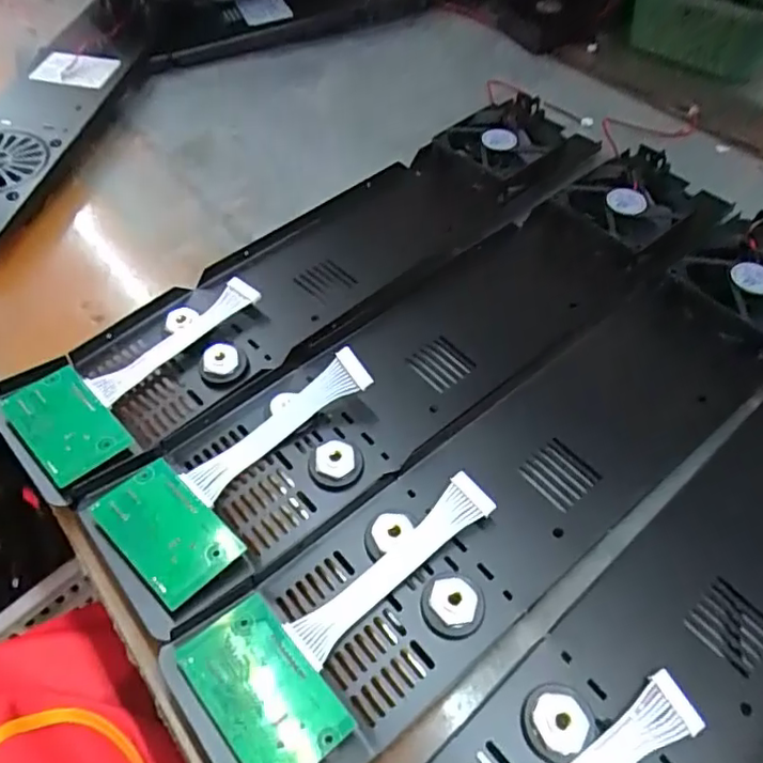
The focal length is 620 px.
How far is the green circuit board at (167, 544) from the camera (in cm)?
31.5
